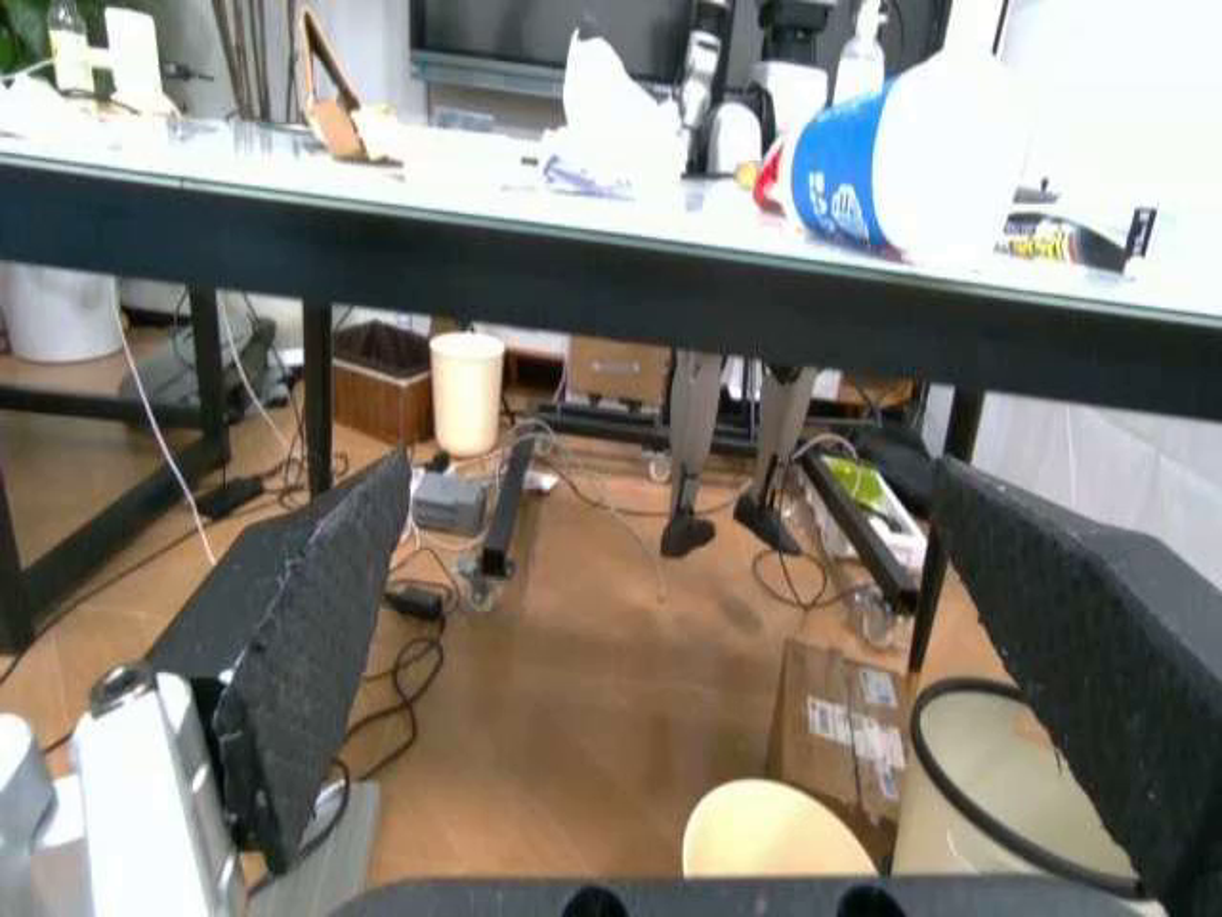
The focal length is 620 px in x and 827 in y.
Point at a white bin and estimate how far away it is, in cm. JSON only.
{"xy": [468, 362], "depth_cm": 197.9}
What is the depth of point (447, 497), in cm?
170.4
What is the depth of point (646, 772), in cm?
113.4
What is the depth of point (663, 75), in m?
2.36
